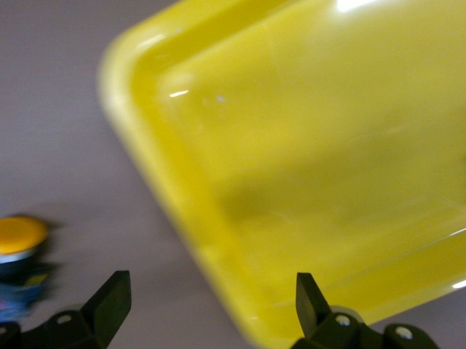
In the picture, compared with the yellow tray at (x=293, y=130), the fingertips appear lower.
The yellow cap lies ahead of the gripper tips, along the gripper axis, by 5 centimetres.
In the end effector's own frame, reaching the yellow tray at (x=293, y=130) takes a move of 5 centimetres right, 9 centimetres up and 5 centimetres forward.
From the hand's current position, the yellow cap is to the left.
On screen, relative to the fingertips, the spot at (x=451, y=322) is lower.
